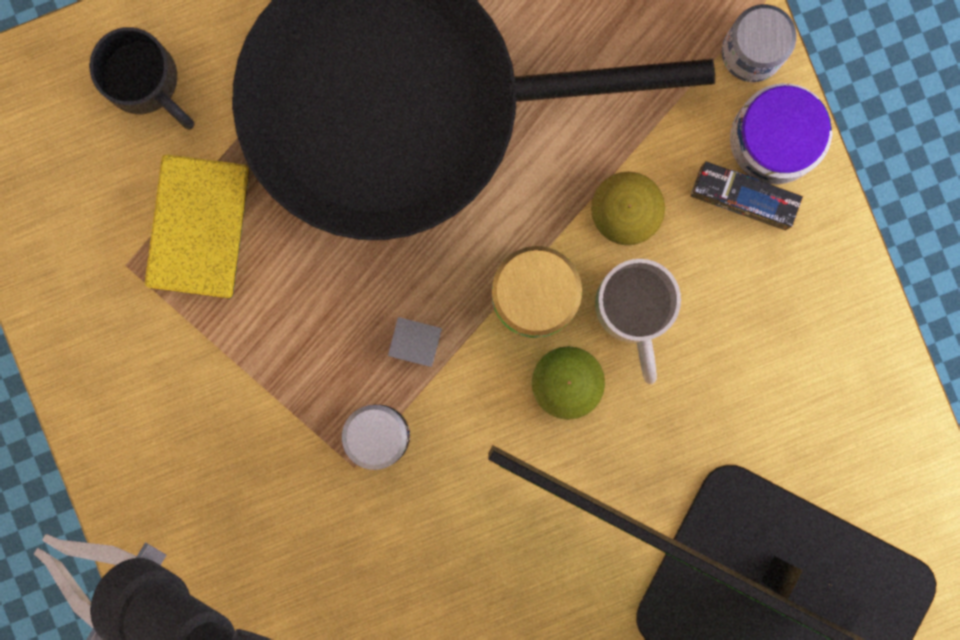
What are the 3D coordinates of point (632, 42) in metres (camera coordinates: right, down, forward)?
(0.130, -0.237, 3.036)

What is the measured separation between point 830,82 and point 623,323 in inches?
31.36

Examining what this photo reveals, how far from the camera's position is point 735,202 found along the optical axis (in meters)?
2.965

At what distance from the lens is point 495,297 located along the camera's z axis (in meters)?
2.923

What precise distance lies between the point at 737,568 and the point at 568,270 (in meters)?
0.307

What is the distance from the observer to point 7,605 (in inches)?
146.92

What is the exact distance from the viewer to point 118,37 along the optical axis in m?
2.978

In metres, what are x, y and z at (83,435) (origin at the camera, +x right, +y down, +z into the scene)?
(-0.338, 0.099, 3.032)

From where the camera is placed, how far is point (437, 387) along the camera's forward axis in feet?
9.949

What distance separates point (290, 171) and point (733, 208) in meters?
0.378

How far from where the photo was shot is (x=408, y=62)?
119.38 inches

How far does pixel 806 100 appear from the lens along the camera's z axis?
2.926 meters

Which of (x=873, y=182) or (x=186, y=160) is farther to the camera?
(x=873, y=182)

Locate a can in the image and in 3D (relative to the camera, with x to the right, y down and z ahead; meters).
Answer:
(536, 291), at (0.046, -0.023, 2.921)

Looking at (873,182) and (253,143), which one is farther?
(873,182)

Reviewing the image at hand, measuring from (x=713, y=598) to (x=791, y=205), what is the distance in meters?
0.342

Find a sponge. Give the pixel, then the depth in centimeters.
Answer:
(197,226), 300.8 centimeters

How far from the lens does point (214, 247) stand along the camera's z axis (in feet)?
9.867
